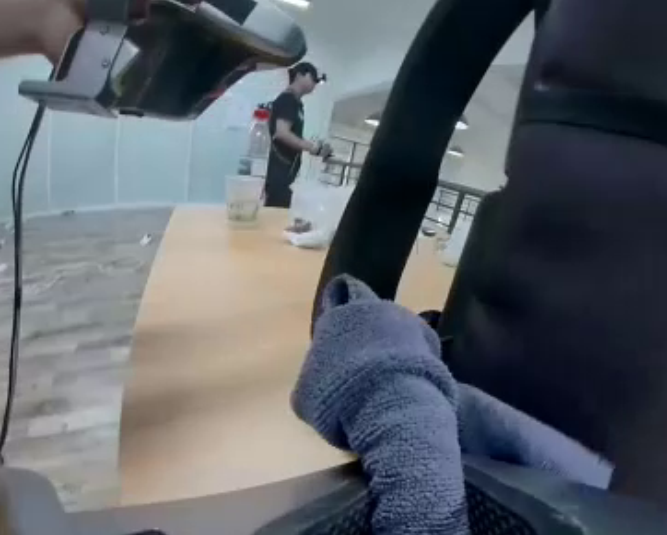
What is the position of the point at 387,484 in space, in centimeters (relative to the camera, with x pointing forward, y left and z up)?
(6.2, -1.1, -5.9)

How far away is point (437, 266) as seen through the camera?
54.2 centimetres

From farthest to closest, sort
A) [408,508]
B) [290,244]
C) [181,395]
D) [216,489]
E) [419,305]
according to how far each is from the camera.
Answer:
[290,244] > [419,305] > [181,395] > [216,489] > [408,508]

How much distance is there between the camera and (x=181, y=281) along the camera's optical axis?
32.5cm

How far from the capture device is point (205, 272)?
0.35 meters

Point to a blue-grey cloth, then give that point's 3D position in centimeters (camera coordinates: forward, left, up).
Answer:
(391, 432), at (6.7, -1.4, -4.5)

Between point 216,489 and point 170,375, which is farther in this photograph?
point 170,375

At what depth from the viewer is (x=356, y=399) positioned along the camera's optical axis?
0.08 m

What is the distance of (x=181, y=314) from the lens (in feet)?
0.85

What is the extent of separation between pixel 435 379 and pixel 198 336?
0.21m

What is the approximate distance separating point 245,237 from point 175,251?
5.33 inches

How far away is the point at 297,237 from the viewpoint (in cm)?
50.7

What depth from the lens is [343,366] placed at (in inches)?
3.22

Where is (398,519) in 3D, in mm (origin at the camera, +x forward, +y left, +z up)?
(57, -13, -68)

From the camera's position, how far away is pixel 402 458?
63 mm

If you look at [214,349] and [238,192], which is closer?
[214,349]

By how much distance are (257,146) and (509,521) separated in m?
0.71

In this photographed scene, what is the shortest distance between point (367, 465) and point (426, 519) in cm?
2.3
